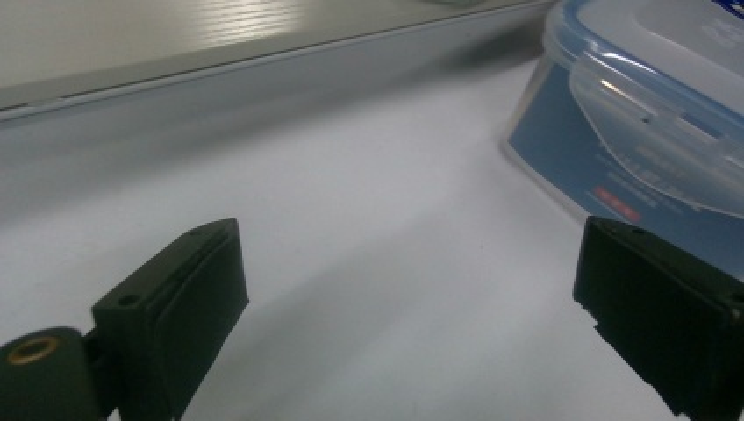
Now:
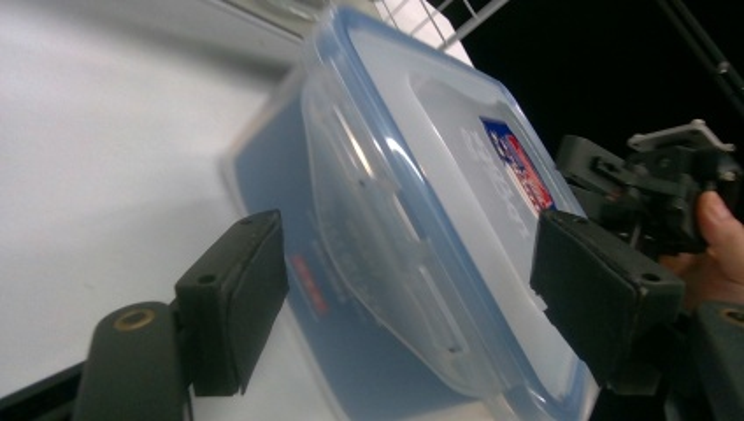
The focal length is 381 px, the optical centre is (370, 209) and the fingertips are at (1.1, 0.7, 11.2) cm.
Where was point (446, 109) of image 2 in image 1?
[680, 19]
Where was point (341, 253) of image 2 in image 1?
[640, 172]
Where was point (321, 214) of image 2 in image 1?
[613, 151]
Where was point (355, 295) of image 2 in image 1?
[666, 195]
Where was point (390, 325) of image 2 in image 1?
[707, 207]
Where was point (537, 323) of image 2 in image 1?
out of view
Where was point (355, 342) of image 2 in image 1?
[674, 229]
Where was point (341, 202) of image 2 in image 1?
[626, 136]
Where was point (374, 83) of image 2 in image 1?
[622, 48]
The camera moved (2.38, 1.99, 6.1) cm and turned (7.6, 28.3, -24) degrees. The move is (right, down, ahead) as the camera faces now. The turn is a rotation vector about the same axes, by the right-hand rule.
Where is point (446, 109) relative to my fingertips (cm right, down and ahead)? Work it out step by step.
In image 1: (680, 19)
Lens distortion: small
With the camera's turn undone = (680, 19) rotated by (-7.6, -28.3, 24) degrees = (467, 184)
Disparity in y = 184 - 109 = 75 px
Pixels from centre = 184 - 209 = -25 px
Depth = (focal length * move down - pixels from centre * move ahead) / disparity = (381 * 1.99 - (-25) * 6.1) / 75 = (758.19 - (-152.5)) / 75 = 910.69 / 75 = 12.1 cm
Right of the camera = (x - centre x) * depth / focal length = (446 - 370) * 12.1 / 381 = 2.4 cm
Down from the camera = (y - centre y) * depth / focal length = (109 - 209) * 12.1 / 381 = -3.2 cm
Offset = (right, down, depth) - fingertips = (2.4, -3.2, 12.1) - (1.1, 0.7, 11.2) = (1.3, -3.9, 0.9) cm
Between the fingers? no
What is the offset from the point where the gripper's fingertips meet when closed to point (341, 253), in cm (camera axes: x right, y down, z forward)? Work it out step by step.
In image 1: (640, 172)
Lens distortion: small
With the camera's turn undone = (640, 172) rotated by (-7.6, -28.3, 24) degrees = (406, 283)
Disparity in x = 406 - 341 = 65 px
Pixels from centre = 406 - 370 = 36 px
Depth = (focal length * move right - pixels from centre * move ahead) / disparity = (381 * 2.38 - 36 * 6.1) / 65 = (906.78 - 219.6) / 65 = 687.18 / 65 = 10.6 cm
Right of the camera = (x - centre x) * depth / focal length = (341 - 370) * 10.6 / 381 = -0.8 cm
Down from the camera = (y - centre y) * depth / focal length = (253 - 209) * 10.6 / 381 = 1.2 cm
Offset = (right, down, depth) - fingertips = (-0.8, 1.2, 10.6) - (1.1, 0.7, 11.2) = (-1.9, 0.5, -0.6) cm
Between the fingers? yes
